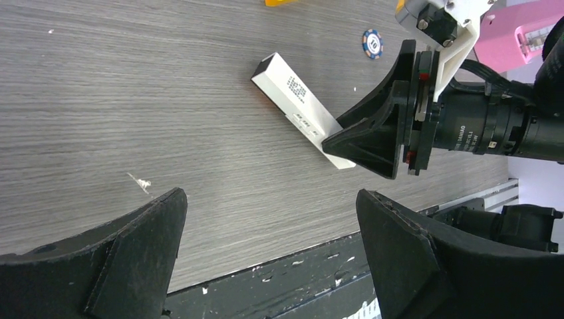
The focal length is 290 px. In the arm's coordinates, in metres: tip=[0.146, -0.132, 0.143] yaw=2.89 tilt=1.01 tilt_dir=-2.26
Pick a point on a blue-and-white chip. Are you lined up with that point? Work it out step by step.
Blue-and-white chip: pixel (373, 44)
Spot straight below the gripper: (195, 180)
Gap right in the image ~ 0.242 m
Gap up in the image ~ 0.178 m
Image right, in the arm's axes = (cos(yaw), sin(yaw)) = (cos(2.89), sin(2.89)) = (-0.969, 0.249)
Image up, in the arm's axes = (-sin(yaw), cos(yaw)) = (-0.249, -0.969)
Move = gap right * image right + gap up * image up = 0.242 * (-0.969, 0.249) + 0.178 * (-0.249, -0.969) = (-0.279, -0.112) m
New position = tip + move = (0.146, -0.132) + (-0.279, -0.112) = (-0.133, -0.244) m
Length of the move = sqrt((-0.279)**2 + (-0.112)**2) = 0.301 m
Lined up (within 0.02 m)? 0.301 >= 0.02, so no
